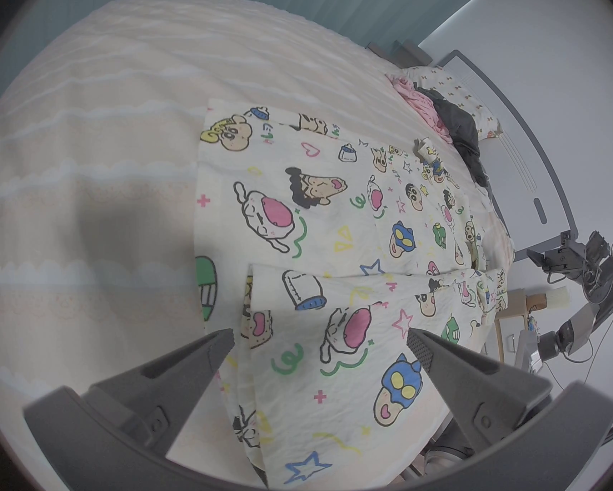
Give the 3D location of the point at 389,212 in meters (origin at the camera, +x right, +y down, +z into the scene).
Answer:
(0.101, -0.041, 0.211)

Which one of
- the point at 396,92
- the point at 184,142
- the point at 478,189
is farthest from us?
the point at 478,189

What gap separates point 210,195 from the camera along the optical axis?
114 mm

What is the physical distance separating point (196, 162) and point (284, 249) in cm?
9.7

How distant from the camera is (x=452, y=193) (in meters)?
0.341

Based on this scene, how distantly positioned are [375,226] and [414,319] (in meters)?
0.097

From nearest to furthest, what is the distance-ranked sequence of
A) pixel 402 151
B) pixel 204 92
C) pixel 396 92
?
pixel 204 92 < pixel 402 151 < pixel 396 92

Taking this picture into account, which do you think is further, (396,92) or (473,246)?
(396,92)

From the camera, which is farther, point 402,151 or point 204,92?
point 402,151

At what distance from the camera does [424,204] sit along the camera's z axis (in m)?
0.261

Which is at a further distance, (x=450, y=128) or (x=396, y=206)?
(x=450, y=128)

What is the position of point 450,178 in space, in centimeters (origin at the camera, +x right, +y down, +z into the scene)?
(33.5, -15.5, 34.1)

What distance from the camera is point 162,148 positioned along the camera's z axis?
0.375 ft

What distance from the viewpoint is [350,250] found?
0.157 m

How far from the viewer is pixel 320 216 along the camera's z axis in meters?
0.159

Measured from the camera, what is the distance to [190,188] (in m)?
0.118

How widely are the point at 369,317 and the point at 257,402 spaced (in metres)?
0.093

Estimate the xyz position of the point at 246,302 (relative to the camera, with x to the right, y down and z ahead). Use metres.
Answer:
(-0.036, 0.034, 0.107)

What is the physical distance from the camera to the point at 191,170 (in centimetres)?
12.1

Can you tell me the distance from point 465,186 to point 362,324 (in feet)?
2.238

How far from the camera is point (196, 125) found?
5.22 inches

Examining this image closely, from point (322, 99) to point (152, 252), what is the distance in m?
0.293

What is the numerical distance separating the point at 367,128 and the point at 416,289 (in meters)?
0.262
